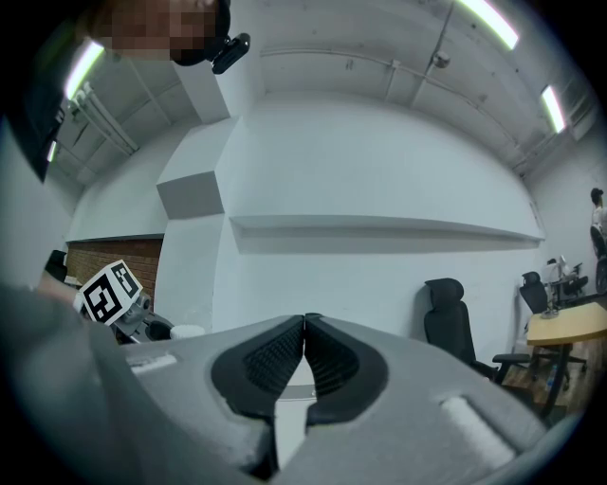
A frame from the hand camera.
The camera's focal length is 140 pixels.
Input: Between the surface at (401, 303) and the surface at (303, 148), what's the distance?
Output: Roughly 1076 millimetres.
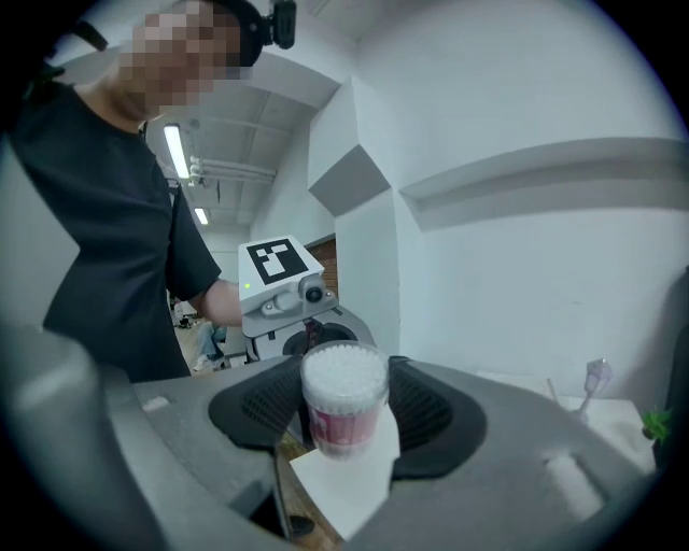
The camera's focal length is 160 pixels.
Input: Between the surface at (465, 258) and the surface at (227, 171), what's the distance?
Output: Roughly 3160 millimetres.
